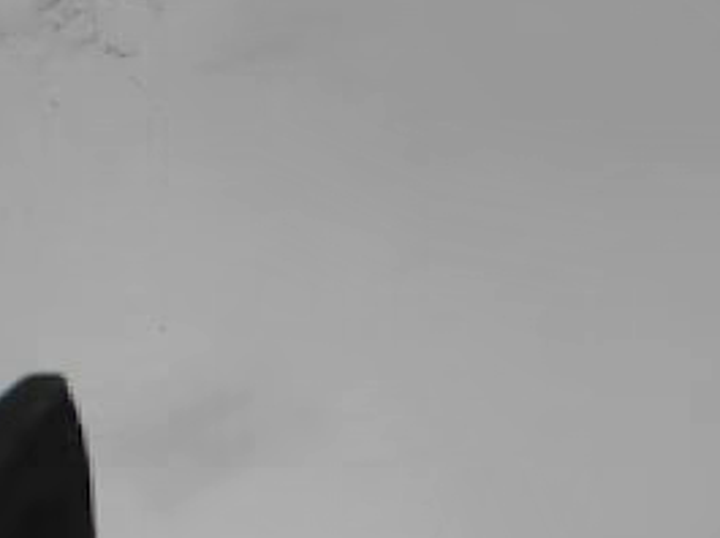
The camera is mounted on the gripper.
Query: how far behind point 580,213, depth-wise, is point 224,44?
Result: approx. 6.8 cm
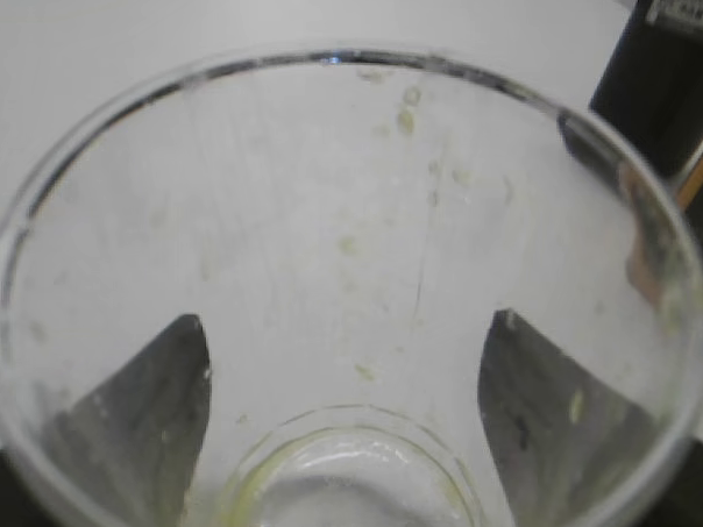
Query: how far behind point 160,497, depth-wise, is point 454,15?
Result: approx. 36.4 cm
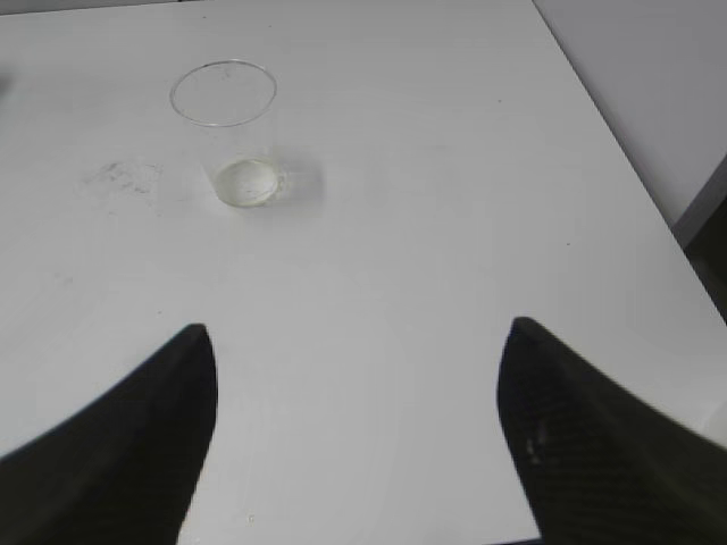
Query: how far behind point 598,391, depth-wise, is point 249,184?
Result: approx. 33.0 cm
